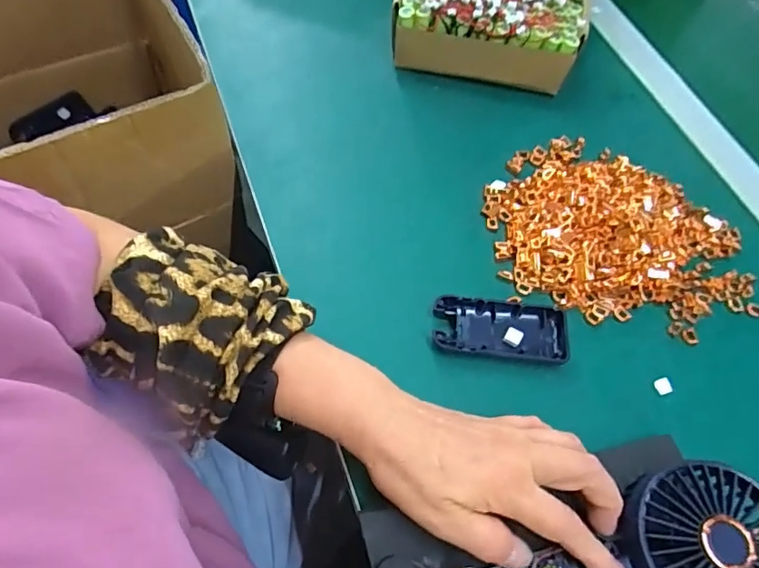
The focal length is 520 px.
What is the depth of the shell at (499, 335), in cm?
37.6
